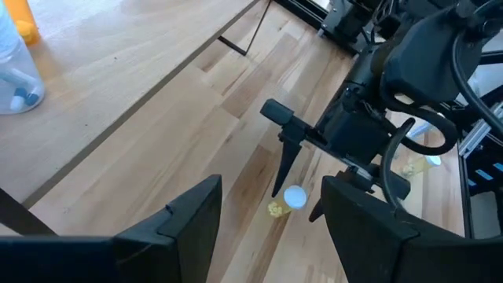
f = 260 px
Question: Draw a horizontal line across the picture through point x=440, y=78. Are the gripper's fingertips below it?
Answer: yes

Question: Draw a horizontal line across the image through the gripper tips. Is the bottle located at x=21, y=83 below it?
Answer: no

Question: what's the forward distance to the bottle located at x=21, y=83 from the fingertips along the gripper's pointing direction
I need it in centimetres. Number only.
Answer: 4.9

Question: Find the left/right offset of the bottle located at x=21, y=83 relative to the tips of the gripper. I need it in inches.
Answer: left by 5.6

